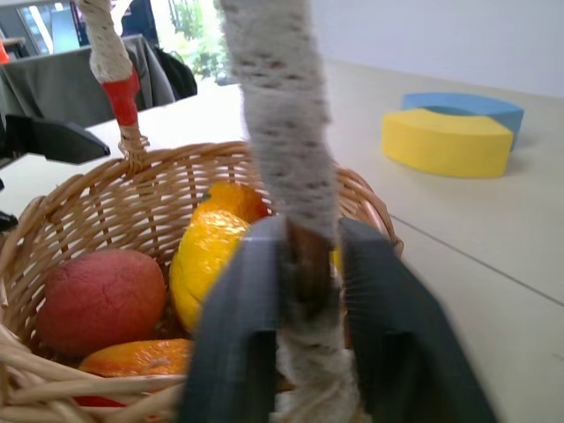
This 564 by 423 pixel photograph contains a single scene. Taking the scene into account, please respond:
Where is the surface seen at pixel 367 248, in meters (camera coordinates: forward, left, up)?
(0.079, -0.021, -0.008)

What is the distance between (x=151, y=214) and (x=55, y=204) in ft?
0.210

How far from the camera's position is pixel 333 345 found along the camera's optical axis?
0.277 ft

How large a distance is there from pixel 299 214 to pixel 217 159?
0.185 m

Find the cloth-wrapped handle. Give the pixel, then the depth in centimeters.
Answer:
[280,150], 6.6 centimeters

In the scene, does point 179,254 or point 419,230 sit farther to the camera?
point 419,230

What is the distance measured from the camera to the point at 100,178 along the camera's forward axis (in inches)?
8.46

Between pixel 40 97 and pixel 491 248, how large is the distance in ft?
3.674

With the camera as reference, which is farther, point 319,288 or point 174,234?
point 174,234

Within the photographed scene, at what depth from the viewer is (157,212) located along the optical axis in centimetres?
24.8

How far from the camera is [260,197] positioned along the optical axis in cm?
24.8

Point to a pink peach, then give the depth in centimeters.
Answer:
[101,300], 17.6 centimeters

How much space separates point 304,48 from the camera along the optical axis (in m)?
0.061

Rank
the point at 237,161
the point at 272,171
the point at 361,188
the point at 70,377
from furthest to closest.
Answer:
the point at 237,161, the point at 361,188, the point at 70,377, the point at 272,171

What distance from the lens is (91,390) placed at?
0.297 feet

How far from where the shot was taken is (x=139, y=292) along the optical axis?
0.188 metres

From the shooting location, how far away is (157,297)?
0.197m

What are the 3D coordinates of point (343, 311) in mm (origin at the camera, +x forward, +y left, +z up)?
(84, -16, -24)

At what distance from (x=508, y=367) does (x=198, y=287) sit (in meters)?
0.170
